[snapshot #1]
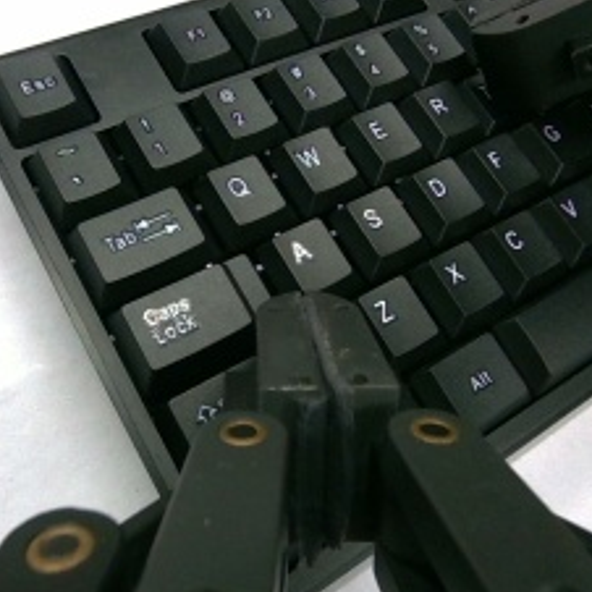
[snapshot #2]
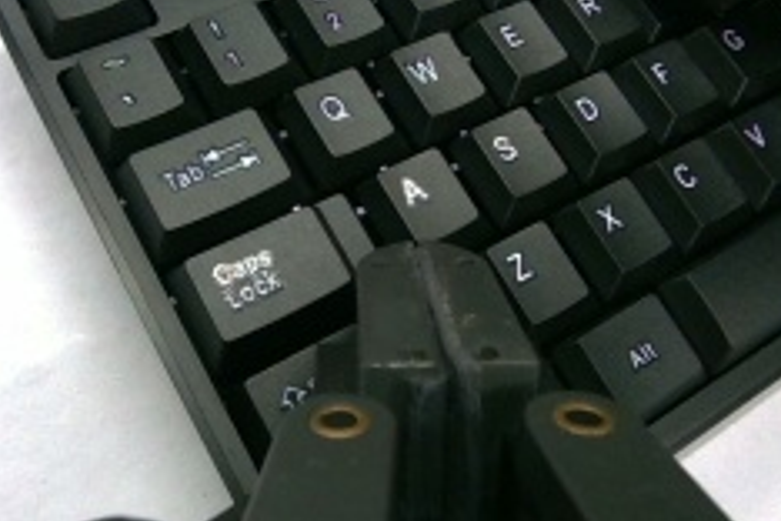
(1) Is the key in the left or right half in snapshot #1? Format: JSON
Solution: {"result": "left"}
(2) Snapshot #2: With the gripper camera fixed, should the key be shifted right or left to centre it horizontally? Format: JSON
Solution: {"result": "right"}
